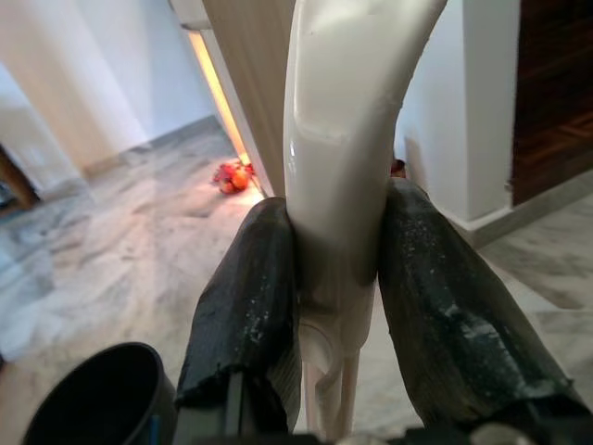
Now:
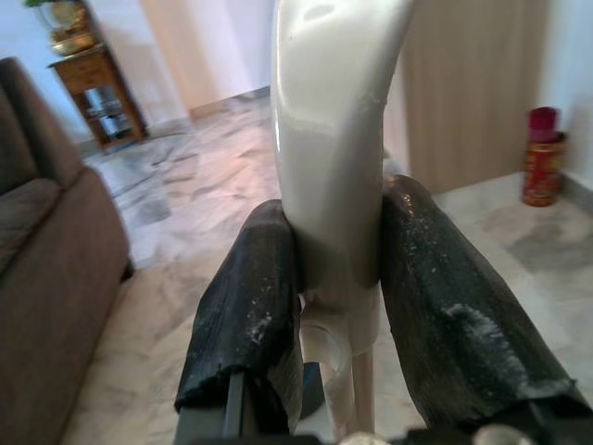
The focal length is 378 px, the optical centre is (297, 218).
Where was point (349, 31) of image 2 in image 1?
moved
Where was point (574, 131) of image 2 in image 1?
[410, 160]
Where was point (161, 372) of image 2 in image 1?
out of view
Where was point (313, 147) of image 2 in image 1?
moved
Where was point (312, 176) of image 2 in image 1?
moved
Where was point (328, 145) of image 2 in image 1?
moved
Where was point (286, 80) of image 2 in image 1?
moved
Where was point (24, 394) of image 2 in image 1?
out of view
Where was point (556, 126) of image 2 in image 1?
[393, 158]
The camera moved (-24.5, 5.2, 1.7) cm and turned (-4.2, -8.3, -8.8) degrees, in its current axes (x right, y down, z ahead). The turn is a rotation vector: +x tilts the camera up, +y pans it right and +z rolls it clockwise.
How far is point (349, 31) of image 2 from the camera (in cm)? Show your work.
In image 1: it moved, so can't triangulate
Depth by eye ≈ 6.2 cm
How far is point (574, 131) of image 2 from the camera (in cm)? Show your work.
In image 1: (410, 160)
Lens distortion: small
With the camera's turn undone = (410, 160) rotated by (4.2, 8.3, 8.8) degrees = (485, 151)
Shift in x = 485 − 574 = -89 px
Pixels from centre = 485 − 297 = 188 px
Depth = (focal length × move right − pixels from centre × move ahead) / shift = (378 × (-24.5) − 188 × 1.7) / (-89) = (-9261 − 319.6) / (-89) = -9580.6 / (-89) = 107.6 cm
